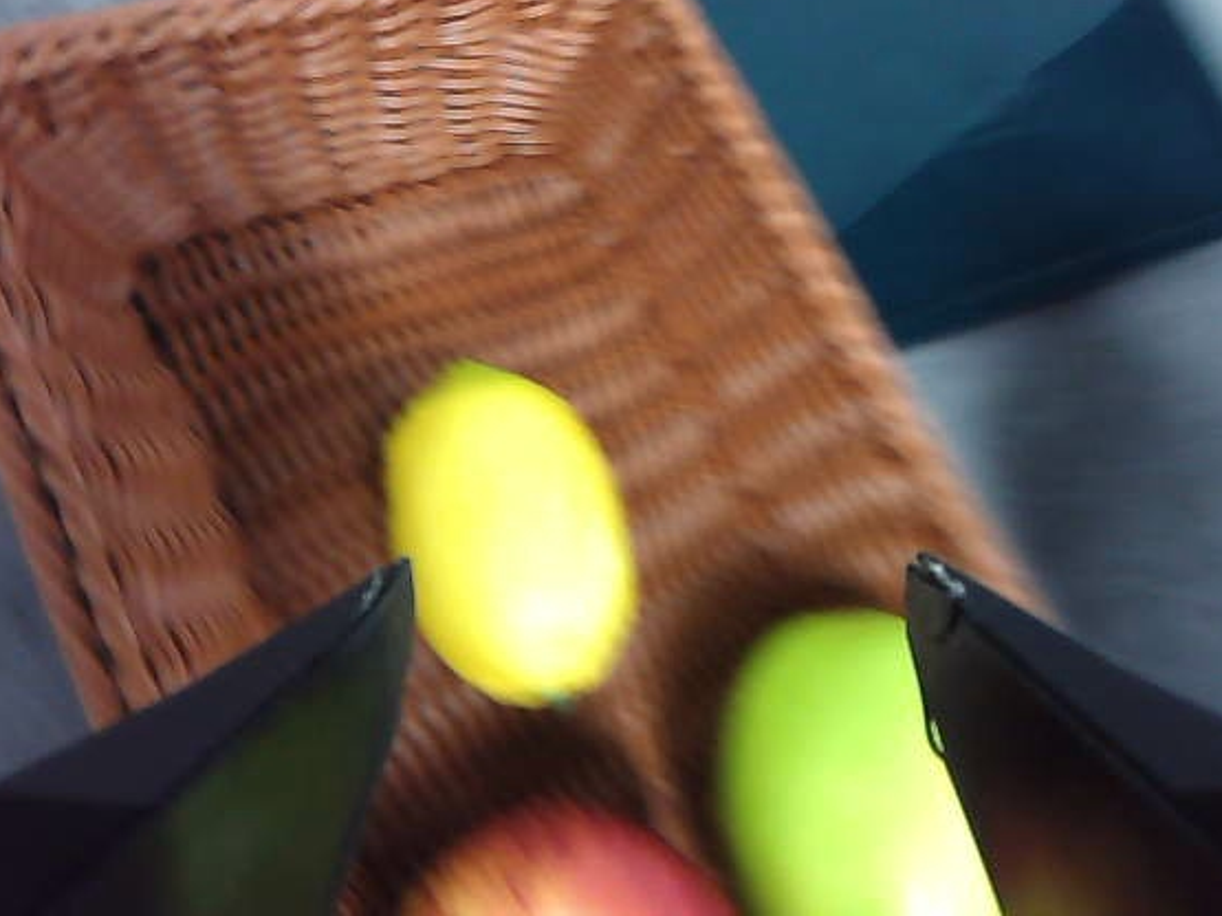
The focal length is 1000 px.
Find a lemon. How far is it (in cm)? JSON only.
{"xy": [511, 531], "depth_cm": 22.1}
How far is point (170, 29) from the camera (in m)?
0.238
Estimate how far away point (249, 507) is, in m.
0.257
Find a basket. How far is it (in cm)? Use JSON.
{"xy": [670, 278], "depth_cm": 30.1}
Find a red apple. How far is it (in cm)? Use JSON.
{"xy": [562, 868], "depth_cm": 19.0}
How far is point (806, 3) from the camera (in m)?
0.373
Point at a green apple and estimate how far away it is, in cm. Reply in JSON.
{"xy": [833, 773], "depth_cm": 20.9}
